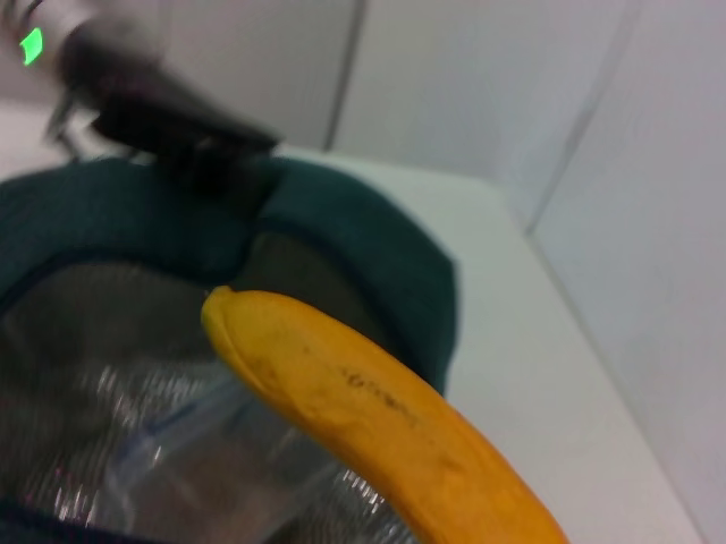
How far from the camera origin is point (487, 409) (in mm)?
554

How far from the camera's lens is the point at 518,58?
2.335ft

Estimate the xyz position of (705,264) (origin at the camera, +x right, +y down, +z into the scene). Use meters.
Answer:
(0.235, -0.007, 0.487)

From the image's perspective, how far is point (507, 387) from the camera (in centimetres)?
58.0

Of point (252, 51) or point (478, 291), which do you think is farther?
point (252, 51)

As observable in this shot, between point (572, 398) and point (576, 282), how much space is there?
0.11 metres

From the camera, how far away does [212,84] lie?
125.9 centimetres

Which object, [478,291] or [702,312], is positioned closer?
[702,312]

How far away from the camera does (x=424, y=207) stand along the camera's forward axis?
76.6cm

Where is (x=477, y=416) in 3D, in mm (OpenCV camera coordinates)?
(85, 113, 546)

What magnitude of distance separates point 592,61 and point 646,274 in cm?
19.8

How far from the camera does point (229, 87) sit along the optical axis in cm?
126.0

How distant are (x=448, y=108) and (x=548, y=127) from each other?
0.21m

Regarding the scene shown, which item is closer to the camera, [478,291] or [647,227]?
[647,227]

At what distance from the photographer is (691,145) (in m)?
0.50

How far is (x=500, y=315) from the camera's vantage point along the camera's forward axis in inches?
25.68

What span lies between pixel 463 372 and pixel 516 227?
25.6 centimetres

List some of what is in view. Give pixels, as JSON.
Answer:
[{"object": "bag", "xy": [352, 237]}, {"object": "banana", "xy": [373, 414]}]
